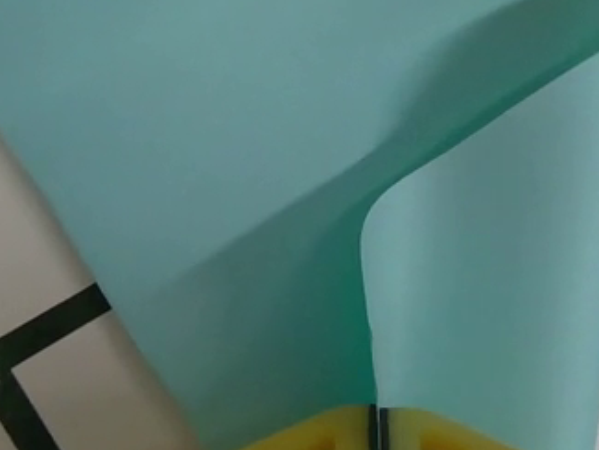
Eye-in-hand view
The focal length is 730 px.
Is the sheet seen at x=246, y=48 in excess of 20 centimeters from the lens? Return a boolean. false
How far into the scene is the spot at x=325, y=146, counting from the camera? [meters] 0.106 meters
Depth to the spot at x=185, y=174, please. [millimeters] 101 millimeters
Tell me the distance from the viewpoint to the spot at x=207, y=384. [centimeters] 9.9 centimeters
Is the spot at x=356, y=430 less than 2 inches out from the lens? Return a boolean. false
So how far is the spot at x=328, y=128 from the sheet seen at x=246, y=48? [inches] 0.7 inches
